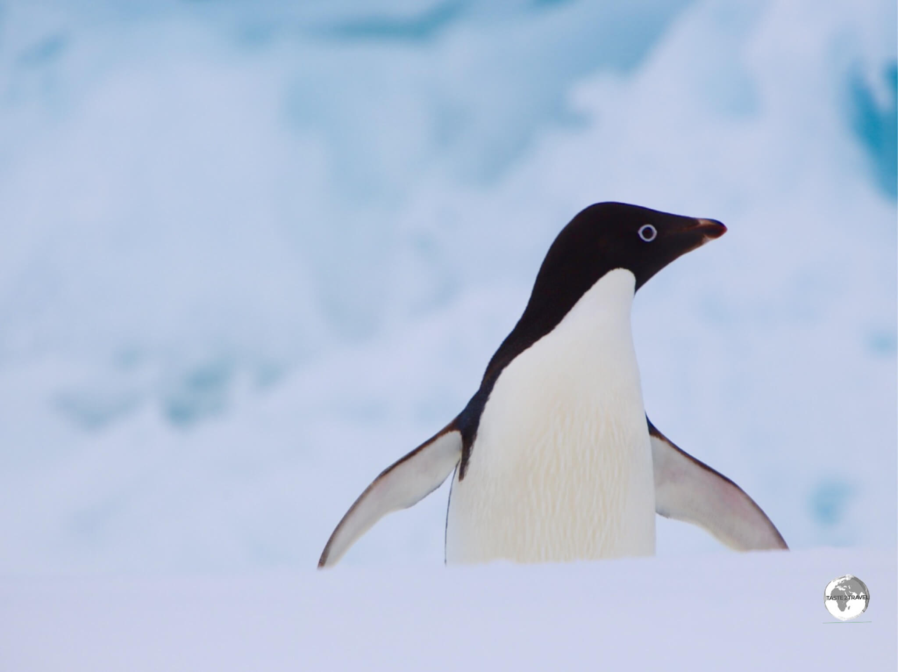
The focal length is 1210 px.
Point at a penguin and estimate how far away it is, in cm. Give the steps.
Location: (569, 421)
Edges: (487, 562), (688, 216)
Size in the image = √((688 − 487)² + (562 − 216)²) = 400 px
Physical size ≈ 38.0 cm
Depth = focal length × physical size / size in the image = 1210 × 38.0 / 400 = 115.0 cm
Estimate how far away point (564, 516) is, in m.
1.11
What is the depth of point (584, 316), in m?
1.16
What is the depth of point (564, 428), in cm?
111.6
